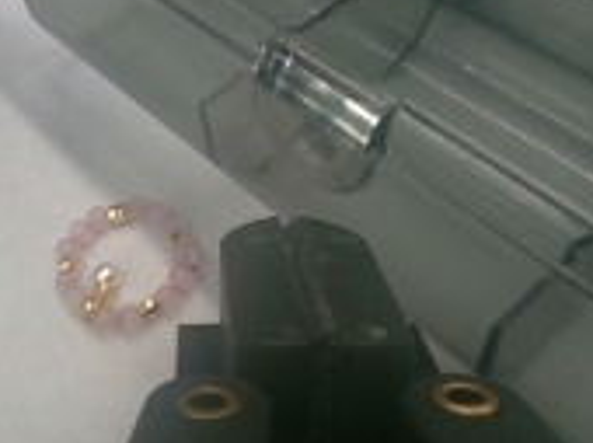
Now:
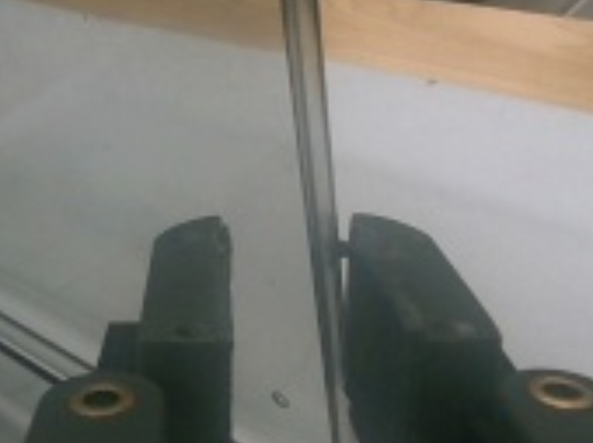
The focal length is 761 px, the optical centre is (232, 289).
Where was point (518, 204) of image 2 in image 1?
out of view
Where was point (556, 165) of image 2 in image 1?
out of view
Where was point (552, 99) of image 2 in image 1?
out of view
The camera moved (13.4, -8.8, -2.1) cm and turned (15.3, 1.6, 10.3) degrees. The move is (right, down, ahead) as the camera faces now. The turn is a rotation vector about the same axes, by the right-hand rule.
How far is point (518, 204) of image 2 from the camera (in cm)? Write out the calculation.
Match in image 1: out of view, so can't triangulate
Depth by eye ≈ 23.9 cm
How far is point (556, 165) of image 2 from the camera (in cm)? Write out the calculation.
Match in image 1: out of view, so can't triangulate
Depth by eye ≈ 24.7 cm
